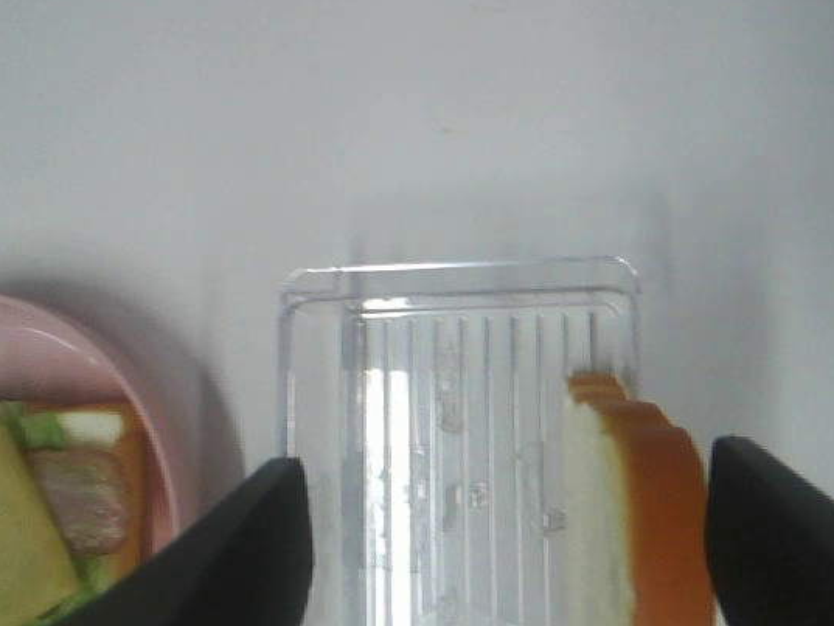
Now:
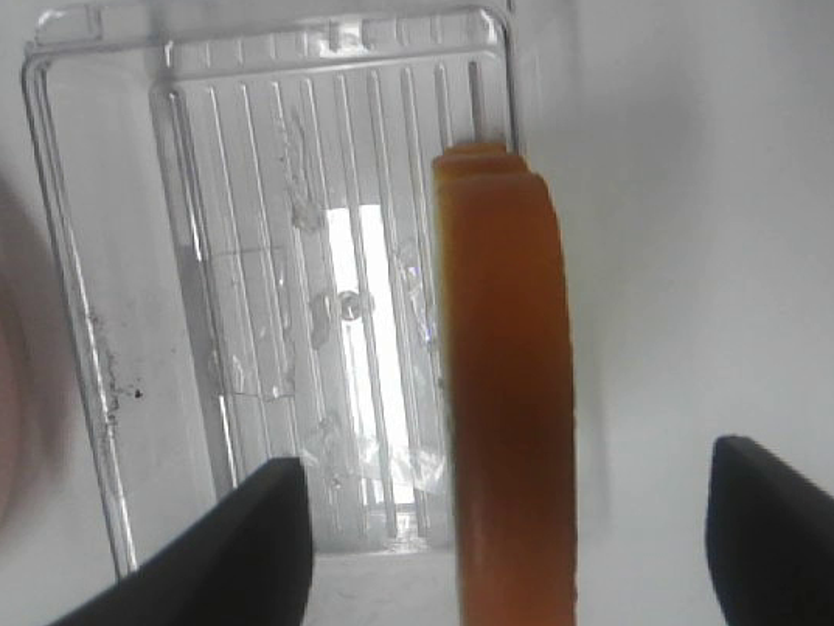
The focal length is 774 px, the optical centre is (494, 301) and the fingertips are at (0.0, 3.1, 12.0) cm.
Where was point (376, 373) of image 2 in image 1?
[493, 556]
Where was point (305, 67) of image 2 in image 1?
[463, 309]
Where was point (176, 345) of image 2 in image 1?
[332, 522]
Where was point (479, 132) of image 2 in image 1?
[593, 363]
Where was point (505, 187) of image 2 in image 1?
[661, 436]
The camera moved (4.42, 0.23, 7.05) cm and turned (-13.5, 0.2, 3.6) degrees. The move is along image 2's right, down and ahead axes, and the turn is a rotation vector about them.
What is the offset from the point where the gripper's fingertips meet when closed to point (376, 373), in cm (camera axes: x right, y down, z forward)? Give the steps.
In image 1: (493, 556)
Lens distortion: small
Without the rotation = (493, 556) rotated by (13.5, -0.2, -3.6) degrees = (500, 365)
Disparity in x = 500 - 376 = 124 px
Pixels from centre = 500 - 494 = 6 px
Depth = (focal length * move right - pixels from centre * move ahead) / disparity = (774 * 4.42 - 6 * 7.05) / 124 = (3421.08 - 42.3) / 124 = 3378.78 / 124 = 27.2 cm
Right of the camera = (x - centre x) * depth / focal length = (376 - 494) * 27.2 / 774 = -4.1 cm
Down from the camera = (y - centre y) * depth / focal length = (373 - 301) * 27.2 / 774 = 2.5 cm
From the fingertips = (right, down, depth) - fingertips = (-4.1, 2.5, 27.2) - (0.0, 3.1, 12.0) = (-4.1, -0.6, 15.2) cm
Between the fingers? no
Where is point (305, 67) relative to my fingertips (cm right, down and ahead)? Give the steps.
In image 1: (463, 309)
Lens distortion: small
Without the rotation = (463, 309) rotated by (13.5, -0.2, -3.6) degrees = (454, 126)
Disparity in x = 454 - 305 = 149 px
Pixels from centre = 454 - 494 = -40 px
Depth = (focal length * move right - pixels from centre * move ahead) / disparity = (774 * 4.42 - (-40) * 7.05) / 149 = (3421.08 - (-282)) / 149 = 3703.08 / 149 = 24.9 cm
Right of the camera = (x - centre x) * depth / focal length = (305 - 494) * 24.9 / 774 = -6.1 cm
Down from the camera = (y - centre y) * depth / focal length = (67 - 301) * 24.9 / 774 = -7.5 cm
From the fingertips = (right, down, depth) - fingertips = (-6.1, -7.5, 24.9) - (0.0, 3.1, 12.0) = (-6.1, -10.6, 12.9) cm
Between the fingers? no
